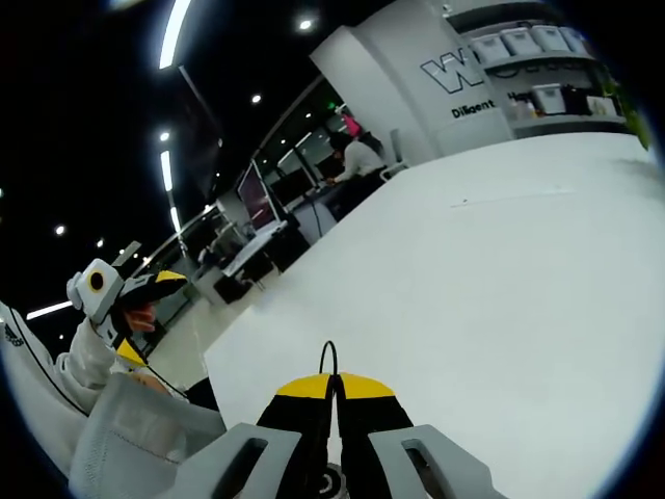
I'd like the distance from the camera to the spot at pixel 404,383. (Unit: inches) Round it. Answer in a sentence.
The spot at pixel 404,383 appears at a camera distance of 7 inches.
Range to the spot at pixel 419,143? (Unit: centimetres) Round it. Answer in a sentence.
In this image, the depth of the spot at pixel 419,143 is roughly 192 centimetres.
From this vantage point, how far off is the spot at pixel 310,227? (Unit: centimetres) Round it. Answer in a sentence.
The spot at pixel 310,227 has a depth from the camera of 224 centimetres.
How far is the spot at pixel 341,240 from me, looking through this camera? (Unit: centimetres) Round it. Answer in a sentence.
The spot at pixel 341,240 is at a depth of 62 centimetres.
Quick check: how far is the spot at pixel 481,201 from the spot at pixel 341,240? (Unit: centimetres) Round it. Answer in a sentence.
The estimated distance from the spot at pixel 341,240 to the spot at pixel 481,201 is 38 centimetres.
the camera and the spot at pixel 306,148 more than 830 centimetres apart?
No.
